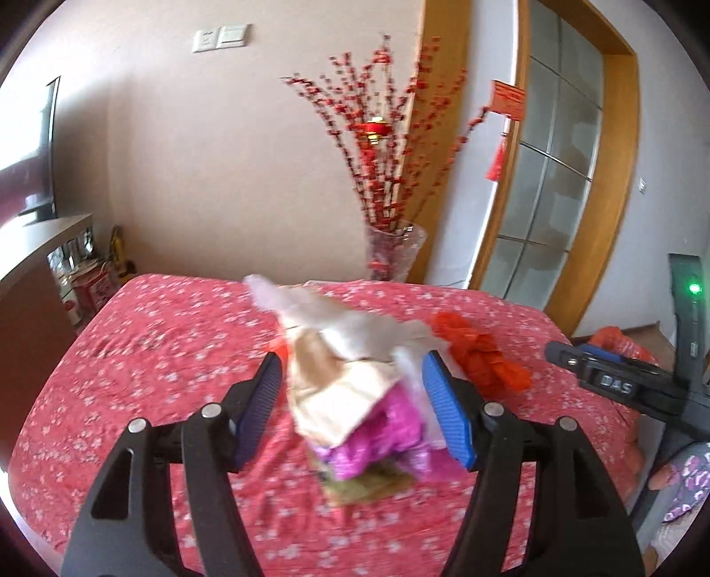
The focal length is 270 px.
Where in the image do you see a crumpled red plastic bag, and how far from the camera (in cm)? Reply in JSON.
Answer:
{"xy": [481, 359], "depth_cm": 22.9}

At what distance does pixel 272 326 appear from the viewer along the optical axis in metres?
0.291

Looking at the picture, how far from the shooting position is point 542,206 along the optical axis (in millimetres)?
1202

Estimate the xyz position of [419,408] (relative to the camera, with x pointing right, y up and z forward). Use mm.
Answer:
(42, -75, 159)

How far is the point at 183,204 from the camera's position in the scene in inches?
28.87

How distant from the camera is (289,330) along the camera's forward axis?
181mm

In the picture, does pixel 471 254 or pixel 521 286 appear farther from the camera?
pixel 521 286

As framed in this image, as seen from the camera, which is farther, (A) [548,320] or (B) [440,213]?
(B) [440,213]

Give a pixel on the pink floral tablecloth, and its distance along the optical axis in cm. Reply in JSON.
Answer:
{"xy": [155, 355], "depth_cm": 22.0}

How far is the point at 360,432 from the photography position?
6.46 inches

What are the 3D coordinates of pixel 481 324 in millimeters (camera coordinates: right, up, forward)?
(175, -47, 343)

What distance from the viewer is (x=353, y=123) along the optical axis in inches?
15.84

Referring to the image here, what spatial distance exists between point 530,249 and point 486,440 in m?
1.638

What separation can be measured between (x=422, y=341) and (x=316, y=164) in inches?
27.29

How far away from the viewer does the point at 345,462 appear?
15.3 cm

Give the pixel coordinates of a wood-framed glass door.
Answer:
(554,177)

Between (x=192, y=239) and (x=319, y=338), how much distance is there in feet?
2.744

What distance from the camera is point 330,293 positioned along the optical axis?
0.351 meters

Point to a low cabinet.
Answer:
(31, 284)

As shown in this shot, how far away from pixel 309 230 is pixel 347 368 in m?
0.719
